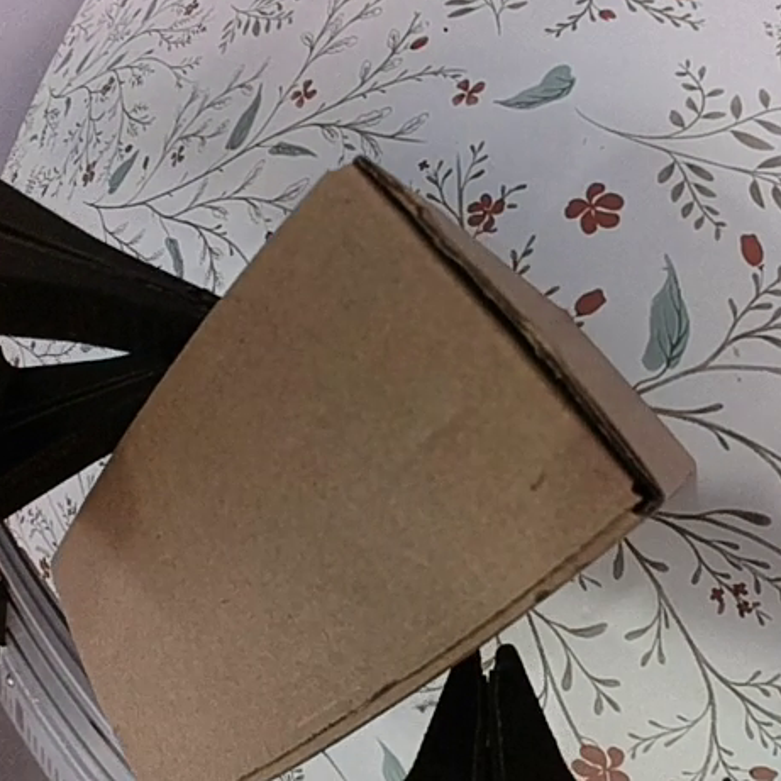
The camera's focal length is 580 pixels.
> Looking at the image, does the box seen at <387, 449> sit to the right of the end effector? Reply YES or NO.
NO
